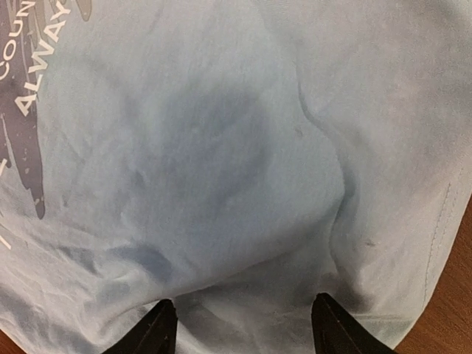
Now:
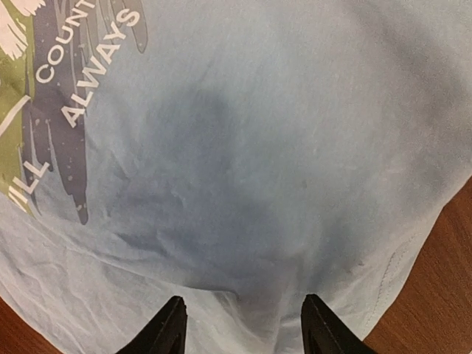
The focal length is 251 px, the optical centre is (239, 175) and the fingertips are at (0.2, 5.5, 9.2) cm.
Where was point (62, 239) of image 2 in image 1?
[23, 240]
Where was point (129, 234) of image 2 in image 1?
[89, 224]
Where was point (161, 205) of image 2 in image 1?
[119, 184]
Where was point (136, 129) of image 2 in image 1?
[85, 100]
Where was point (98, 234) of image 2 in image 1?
[58, 228]
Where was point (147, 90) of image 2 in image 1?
[94, 56]
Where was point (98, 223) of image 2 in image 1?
[55, 216]
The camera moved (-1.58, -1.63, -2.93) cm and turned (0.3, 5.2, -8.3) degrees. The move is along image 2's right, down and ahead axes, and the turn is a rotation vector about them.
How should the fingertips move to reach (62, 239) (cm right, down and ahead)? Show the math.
Same point in image 1: (23, 240)
Lens distortion: too large to triangulate
Depth by eye ≈ 10.7 cm
Right of the camera ≈ -9.4 cm
Down from the camera ≈ 3.4 cm
Offset = (right, down, depth) − fingertips = (-9.4, 3.4, 10.7) − (0.2, 5.5, 9.2) = (-9.6, -2.1, 1.5) cm
If I closed now, would that point be between the fingertips? no
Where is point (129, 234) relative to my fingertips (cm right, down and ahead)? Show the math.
Same point in image 1: (89, 224)
Lens distortion: too large to triangulate
Depth by eye ≈ 10.7 cm
Right of the camera ≈ -5.1 cm
Down from the camera ≈ 2.8 cm
Offset = (right, down, depth) − fingertips = (-5.1, 2.8, 10.7) − (0.2, 5.5, 9.2) = (-5.3, -2.7, 1.5) cm
If I closed now, would that point be between the fingertips? no
